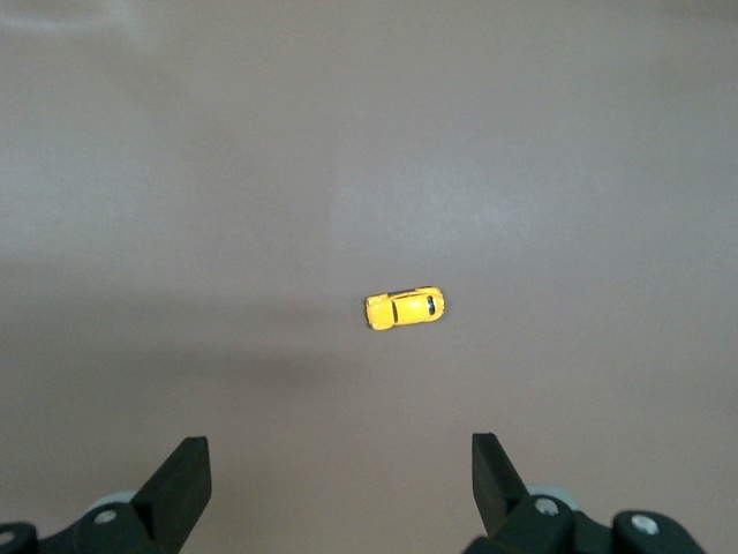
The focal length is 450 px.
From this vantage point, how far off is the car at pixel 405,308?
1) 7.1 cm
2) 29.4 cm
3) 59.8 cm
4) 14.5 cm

3

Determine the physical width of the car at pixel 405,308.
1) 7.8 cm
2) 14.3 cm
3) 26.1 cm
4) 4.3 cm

4

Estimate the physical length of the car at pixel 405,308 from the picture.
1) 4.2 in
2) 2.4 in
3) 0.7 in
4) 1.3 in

1

